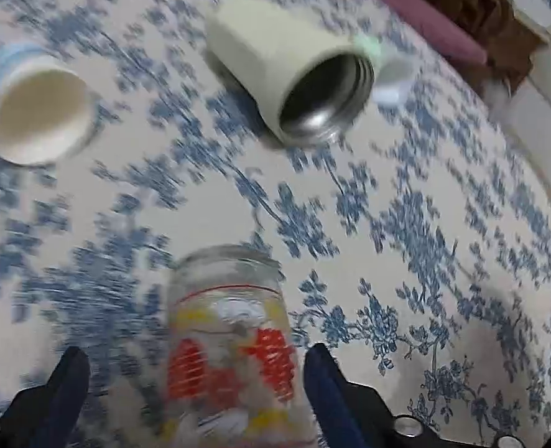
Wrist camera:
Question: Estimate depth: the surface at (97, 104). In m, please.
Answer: approximately 0.26 metres

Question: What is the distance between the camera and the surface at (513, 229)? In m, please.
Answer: approximately 0.36 metres

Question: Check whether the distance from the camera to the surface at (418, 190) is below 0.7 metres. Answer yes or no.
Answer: yes

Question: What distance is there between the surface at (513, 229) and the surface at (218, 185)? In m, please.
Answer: approximately 0.32 metres

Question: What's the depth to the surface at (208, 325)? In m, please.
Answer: approximately 0.14 metres

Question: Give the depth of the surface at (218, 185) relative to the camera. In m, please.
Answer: approximately 0.25 metres

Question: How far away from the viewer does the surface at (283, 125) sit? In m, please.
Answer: approximately 0.29 metres

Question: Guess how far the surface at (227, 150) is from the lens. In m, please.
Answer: approximately 0.28 metres

